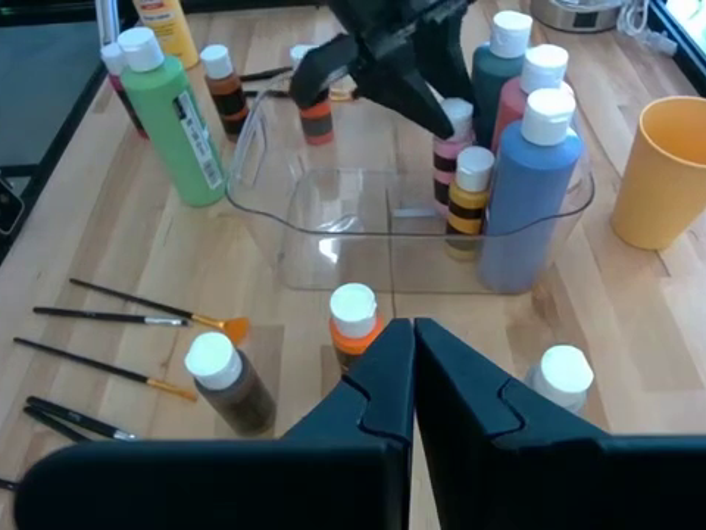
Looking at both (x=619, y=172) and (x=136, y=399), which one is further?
(x=619, y=172)

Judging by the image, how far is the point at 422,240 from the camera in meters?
0.329

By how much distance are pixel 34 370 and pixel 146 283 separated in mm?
105

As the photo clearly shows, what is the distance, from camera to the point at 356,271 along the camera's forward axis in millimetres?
378

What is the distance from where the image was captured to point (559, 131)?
0.876 feet

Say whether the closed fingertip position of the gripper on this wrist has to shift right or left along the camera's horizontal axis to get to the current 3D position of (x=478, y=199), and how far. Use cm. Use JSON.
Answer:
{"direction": "right", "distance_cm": 7.7}

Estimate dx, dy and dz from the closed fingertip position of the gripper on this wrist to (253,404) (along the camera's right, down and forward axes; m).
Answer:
(-0.078, 0.070, 0.196)

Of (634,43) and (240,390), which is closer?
(240,390)

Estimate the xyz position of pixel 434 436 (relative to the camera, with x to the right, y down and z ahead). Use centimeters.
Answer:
(1.5, 3.1, 8.6)

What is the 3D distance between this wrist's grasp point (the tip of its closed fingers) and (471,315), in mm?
282

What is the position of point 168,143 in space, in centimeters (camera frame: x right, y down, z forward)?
(-15.8, -10.5, 41.7)

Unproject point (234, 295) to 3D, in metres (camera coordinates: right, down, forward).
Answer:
(-0.100, 0.026, 0.413)

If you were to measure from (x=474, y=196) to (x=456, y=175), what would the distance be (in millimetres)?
20

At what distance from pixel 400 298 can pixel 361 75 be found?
0.575 ft

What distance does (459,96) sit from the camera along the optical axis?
362 mm

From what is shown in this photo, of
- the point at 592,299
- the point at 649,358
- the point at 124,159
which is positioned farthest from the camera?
the point at 124,159

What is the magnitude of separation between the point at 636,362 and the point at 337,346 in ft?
0.737

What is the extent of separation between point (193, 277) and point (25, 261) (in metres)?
0.167

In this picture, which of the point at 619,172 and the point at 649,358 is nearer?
the point at 649,358

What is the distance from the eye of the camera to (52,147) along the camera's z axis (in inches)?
21.90

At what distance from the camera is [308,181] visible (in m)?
0.488

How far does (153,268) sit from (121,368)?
0.323 feet

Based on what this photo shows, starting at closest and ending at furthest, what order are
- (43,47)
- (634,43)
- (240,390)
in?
(240,390)
(634,43)
(43,47)

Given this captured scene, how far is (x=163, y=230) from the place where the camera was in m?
0.465

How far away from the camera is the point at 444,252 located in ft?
1.118

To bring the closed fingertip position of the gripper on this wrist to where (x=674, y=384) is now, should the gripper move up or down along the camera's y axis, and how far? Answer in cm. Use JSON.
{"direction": "down", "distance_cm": 6.8}

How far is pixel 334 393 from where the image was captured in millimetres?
70
